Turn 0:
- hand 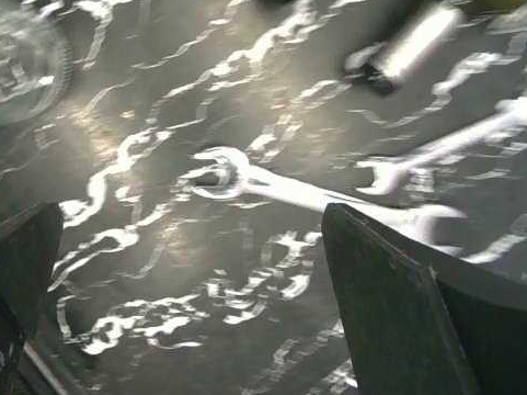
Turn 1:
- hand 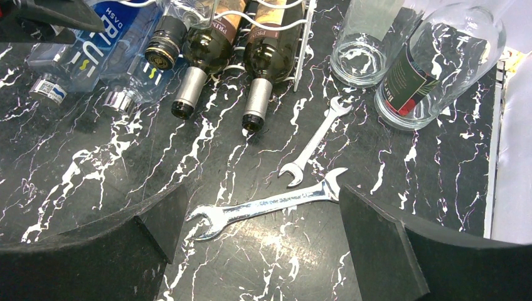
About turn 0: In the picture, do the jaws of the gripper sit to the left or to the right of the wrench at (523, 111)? Left.
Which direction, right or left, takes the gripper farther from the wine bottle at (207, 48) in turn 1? Right.
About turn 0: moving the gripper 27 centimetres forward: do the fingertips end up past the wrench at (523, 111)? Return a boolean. True
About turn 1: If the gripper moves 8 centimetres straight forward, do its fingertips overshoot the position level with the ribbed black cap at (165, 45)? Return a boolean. False
